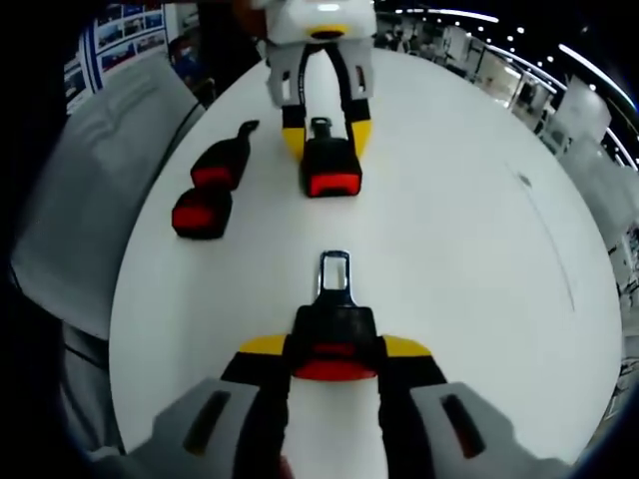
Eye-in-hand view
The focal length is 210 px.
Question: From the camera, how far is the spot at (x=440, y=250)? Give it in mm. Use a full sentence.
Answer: Measured from the camera, the spot at (x=440, y=250) is 168 mm away.

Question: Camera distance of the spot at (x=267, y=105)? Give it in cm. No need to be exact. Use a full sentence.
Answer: In this image, the depth of the spot at (x=267, y=105) is roughly 31 cm.

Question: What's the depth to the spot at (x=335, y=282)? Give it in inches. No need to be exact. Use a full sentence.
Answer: Measured from the camera, the spot at (x=335, y=282) is 6 in away.

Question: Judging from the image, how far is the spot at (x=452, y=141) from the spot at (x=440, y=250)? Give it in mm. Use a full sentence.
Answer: A straight line from the spot at (x=452, y=141) to the spot at (x=440, y=250) would be 234 mm long.

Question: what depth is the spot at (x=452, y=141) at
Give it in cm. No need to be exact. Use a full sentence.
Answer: The camera sees the spot at (x=452, y=141) at a depth of 28 cm.

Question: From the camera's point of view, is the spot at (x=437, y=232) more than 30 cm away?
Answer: No

